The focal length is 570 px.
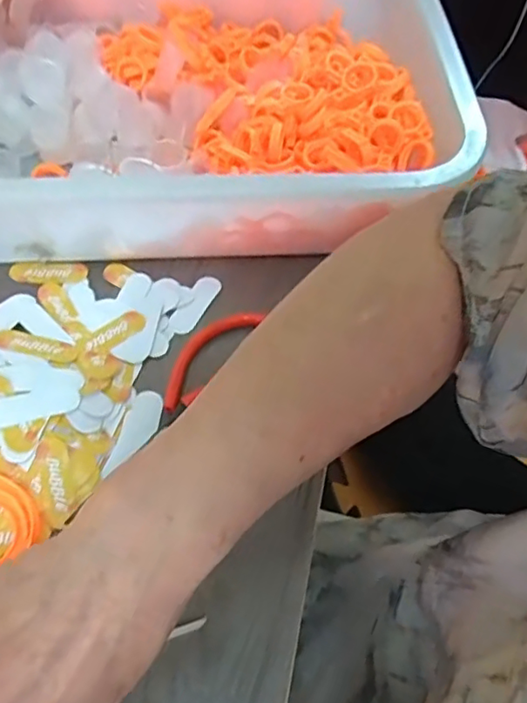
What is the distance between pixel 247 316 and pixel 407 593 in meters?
0.192

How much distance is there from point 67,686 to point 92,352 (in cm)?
22.1

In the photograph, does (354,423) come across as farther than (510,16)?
No

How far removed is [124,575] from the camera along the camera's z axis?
188 mm

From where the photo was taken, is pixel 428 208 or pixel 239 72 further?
pixel 239 72

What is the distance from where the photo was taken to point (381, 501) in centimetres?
58.9

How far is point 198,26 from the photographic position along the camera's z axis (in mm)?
489

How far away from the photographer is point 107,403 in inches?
13.39

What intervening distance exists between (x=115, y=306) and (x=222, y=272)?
77 mm

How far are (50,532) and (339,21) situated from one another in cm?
46.2

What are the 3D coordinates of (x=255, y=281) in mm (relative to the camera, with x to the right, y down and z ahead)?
(-6, -46, 408)

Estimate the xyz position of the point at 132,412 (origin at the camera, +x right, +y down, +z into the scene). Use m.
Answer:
(-0.080, 0.039, 0.342)

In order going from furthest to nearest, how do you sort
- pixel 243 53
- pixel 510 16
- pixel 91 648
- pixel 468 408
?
1. pixel 510 16
2. pixel 243 53
3. pixel 468 408
4. pixel 91 648

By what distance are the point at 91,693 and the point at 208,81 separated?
424 mm

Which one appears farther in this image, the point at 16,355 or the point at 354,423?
the point at 16,355

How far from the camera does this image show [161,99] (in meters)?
0.473

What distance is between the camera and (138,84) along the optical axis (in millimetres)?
474

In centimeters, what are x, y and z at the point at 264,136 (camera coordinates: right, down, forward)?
(-0.1, -14.8, 43.2)

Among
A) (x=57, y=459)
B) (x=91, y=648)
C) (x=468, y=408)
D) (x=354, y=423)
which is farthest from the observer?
(x=57, y=459)

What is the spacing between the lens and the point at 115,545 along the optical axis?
19.1 centimetres

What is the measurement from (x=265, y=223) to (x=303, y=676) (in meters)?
0.293

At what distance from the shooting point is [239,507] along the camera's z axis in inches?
8.09

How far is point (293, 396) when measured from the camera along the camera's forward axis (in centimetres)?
21.9
